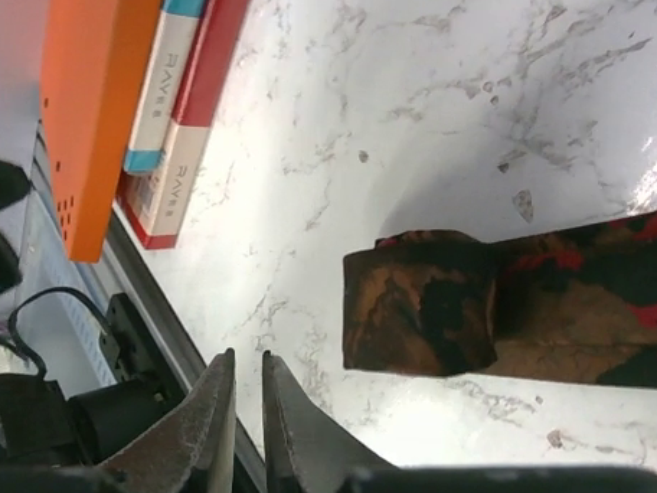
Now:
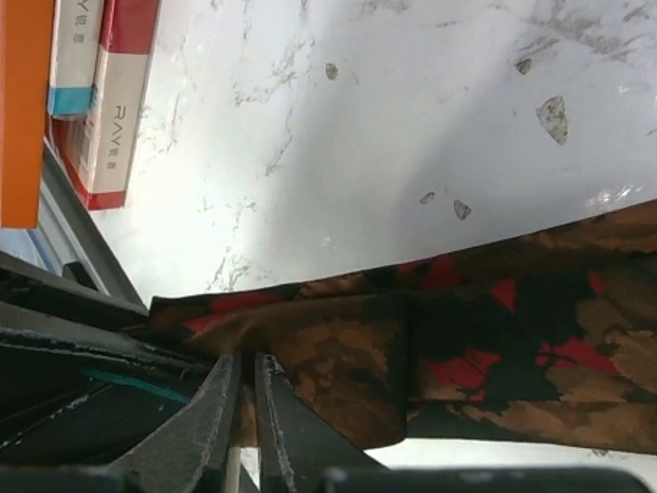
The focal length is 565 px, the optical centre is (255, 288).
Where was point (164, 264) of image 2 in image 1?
[209, 296]
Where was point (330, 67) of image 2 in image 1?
[362, 153]
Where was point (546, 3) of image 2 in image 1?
[518, 128]
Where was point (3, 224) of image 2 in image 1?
[70, 256]
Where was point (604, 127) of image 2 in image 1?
[557, 213]
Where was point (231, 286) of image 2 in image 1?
[270, 317]
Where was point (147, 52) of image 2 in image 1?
[209, 125]
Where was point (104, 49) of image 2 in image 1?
[175, 122]
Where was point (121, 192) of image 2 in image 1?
[174, 236]
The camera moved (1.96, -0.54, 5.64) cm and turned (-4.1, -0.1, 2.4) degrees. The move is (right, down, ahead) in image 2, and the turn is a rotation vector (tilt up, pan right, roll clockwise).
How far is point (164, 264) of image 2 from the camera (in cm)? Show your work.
Same point in image 1: (209, 296)
Lens distortion: small
With the camera's turn undone = (209, 296) rotated by (4.1, 0.1, -2.4) degrees = (209, 257)
Shift in x = 209 - 164 = 45 px
Pixels from centre = 209 - 255 = -46 px
Depth = (focal length * move right - pixels from centre * move ahead) / shift = (565 * 1.96 - (-46) * 5.64) / 45 = (1107.4 - (-259.44)) / 45 = 1366.84 / 45 = 30.4 cm
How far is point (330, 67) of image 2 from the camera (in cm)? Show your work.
Same point in image 1: (362, 153)
Lens distortion: small
With the camera's turn undone = (362, 153) rotated by (4.1, 0.1, -2.4) degrees = (358, 105)
Shift in y = 105 - 67 = 38 px
Pixels from centre = 105 - 288 = -183 px
Depth = (focal length * move down - pixels from centre * move ahead) / shift = (565 * (-0.54) - (-183) * 5.64) / 38 = (-305.1 - (-1032.12)) / 38 = 727.02 / 38 = 19.1 cm
